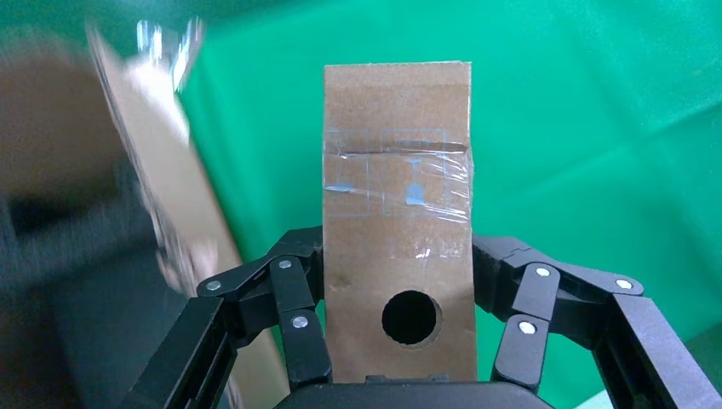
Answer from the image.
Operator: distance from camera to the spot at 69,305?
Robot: roughly 37.5 cm
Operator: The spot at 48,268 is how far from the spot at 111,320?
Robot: roughly 7.9 cm
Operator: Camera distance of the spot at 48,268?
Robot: roughly 36.7 cm
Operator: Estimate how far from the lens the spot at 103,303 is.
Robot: roughly 38.4 cm
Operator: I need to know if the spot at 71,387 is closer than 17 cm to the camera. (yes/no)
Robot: no
